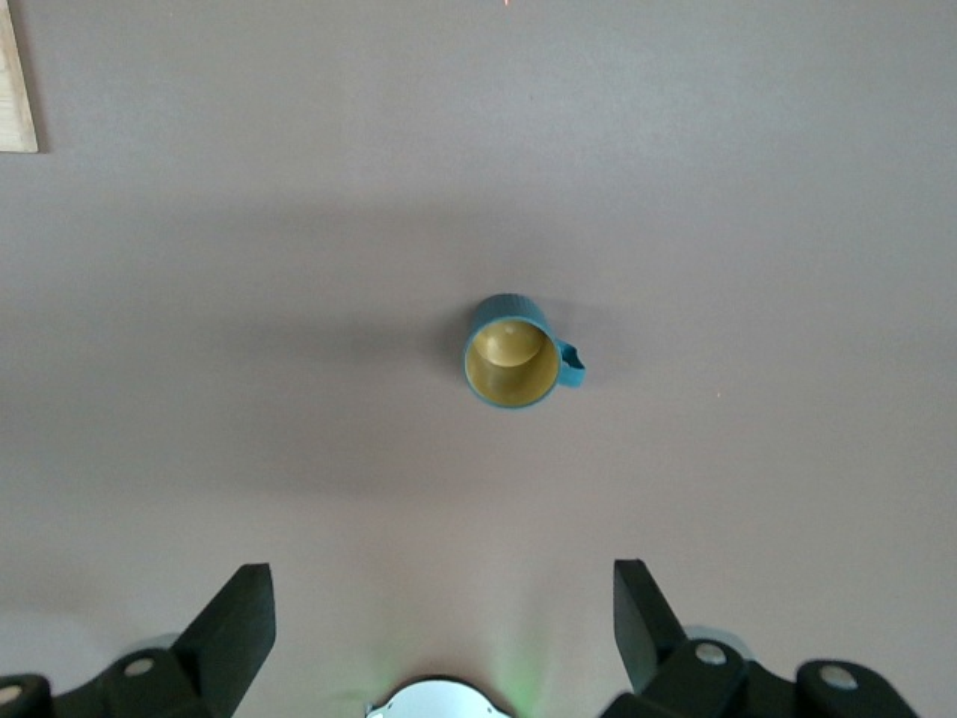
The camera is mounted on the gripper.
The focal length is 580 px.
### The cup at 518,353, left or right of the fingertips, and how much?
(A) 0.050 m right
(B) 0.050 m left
A

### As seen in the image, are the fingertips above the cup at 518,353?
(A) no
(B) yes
A

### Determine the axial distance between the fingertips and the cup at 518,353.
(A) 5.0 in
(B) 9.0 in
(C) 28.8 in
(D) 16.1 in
D

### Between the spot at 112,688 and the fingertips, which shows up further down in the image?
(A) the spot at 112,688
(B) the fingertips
A

